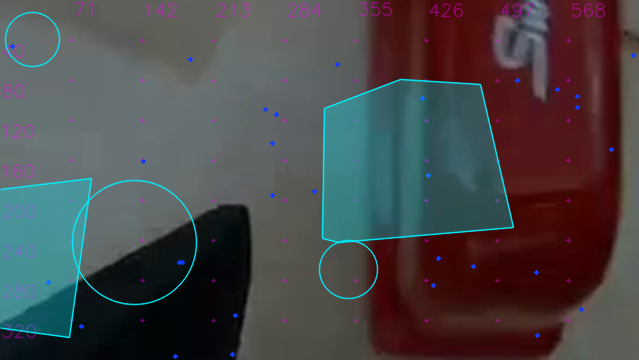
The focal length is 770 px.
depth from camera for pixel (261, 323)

I'd say 13.4 centimetres.

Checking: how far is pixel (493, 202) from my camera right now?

Looks like 9.9 centimetres.

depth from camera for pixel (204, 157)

Estimated at 13.9 centimetres.

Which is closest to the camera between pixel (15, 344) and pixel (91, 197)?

Pixel (15, 344) sits closer.

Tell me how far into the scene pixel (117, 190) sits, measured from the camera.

Approximately 14.0 centimetres.

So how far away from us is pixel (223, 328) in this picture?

Pixel (223, 328) sits about 9.8 centimetres away.

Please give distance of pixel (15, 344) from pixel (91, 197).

Around 7.1 centimetres, point to point.

